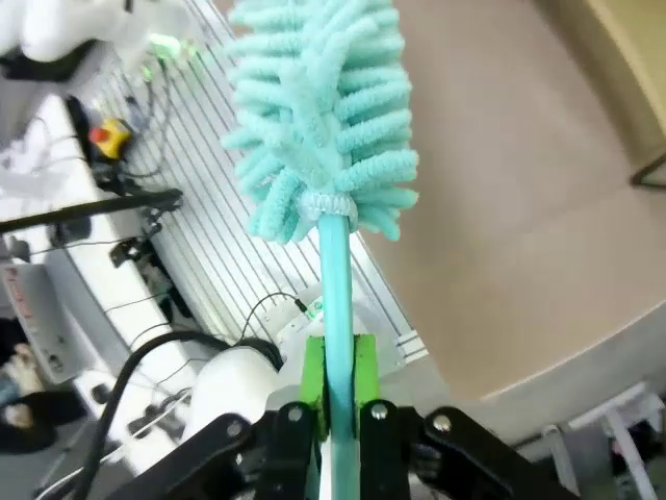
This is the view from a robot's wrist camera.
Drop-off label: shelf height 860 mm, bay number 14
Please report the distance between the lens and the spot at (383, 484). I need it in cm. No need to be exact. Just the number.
7
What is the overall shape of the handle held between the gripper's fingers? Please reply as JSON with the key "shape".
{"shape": "long and straight, like a rod"}
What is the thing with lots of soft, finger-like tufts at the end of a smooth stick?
It is a fluffy teal duster with a long handle.
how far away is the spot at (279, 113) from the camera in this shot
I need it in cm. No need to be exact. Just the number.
11
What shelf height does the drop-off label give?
860 mm
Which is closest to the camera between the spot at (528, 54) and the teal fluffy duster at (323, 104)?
teal fluffy duster at (323, 104)
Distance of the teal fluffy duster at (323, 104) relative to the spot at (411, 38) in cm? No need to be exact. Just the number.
47
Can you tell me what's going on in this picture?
A gripper with green fingertips holds a fluffy teal duster by its handle above a brown surface and a ribbed pale one, with cables and equipment off to the left.
